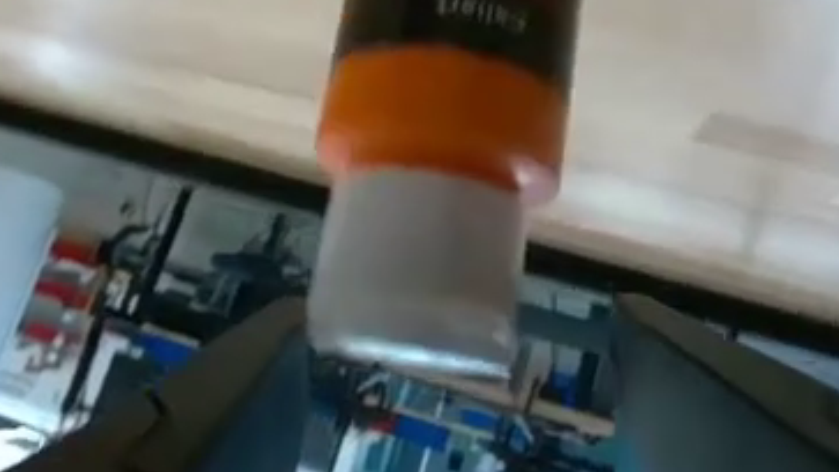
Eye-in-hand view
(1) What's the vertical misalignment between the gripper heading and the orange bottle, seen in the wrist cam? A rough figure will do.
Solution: Approximately 40 mm up.
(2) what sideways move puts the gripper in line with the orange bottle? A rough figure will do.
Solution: I'd say 3 mm to the left.
